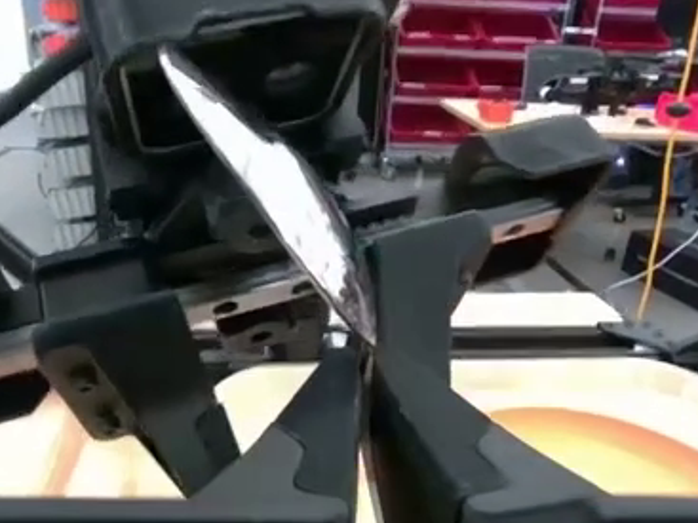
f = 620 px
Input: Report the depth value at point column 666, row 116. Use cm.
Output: Looks like 240.7 cm.
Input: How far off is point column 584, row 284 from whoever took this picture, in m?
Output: It's 2.796 m away.
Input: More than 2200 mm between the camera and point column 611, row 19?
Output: Yes
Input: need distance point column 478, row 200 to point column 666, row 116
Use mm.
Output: They're about 2573 mm apart.
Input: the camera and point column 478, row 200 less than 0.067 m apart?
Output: No
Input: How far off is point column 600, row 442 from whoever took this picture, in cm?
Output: It's about 46.6 cm away.
